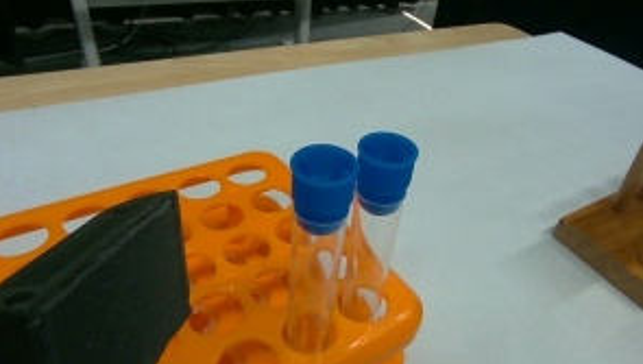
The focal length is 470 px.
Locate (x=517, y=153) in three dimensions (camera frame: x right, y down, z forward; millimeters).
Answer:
(152, -22, 352)

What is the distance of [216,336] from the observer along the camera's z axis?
0.506ft

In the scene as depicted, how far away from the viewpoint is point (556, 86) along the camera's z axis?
1.525ft

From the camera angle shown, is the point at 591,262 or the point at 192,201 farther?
the point at 591,262

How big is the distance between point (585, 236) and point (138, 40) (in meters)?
2.00

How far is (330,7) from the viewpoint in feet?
7.88

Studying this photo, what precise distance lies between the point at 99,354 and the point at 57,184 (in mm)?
250

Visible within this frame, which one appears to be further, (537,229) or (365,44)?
(365,44)

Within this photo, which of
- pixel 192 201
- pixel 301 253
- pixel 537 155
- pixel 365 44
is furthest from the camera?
pixel 365 44

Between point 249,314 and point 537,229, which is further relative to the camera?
point 537,229

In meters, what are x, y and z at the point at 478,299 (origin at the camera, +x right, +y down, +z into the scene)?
(0.081, 0.060, 0.235)

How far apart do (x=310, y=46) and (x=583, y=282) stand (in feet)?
1.26

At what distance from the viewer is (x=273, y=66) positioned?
48.3 cm

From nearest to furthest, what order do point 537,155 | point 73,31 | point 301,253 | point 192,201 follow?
point 301,253 → point 192,201 → point 537,155 → point 73,31

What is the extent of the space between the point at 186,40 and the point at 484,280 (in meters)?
1.98

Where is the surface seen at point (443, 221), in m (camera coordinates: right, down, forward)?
(0.075, 0.024, 0.282)

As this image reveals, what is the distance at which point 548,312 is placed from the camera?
23.0 cm

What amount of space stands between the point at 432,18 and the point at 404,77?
230.3 centimetres

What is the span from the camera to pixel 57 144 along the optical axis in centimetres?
31.5

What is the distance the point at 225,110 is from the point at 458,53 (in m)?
0.28

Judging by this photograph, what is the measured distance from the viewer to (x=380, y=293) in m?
0.16

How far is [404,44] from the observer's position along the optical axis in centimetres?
56.8

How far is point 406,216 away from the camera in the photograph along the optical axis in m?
0.28
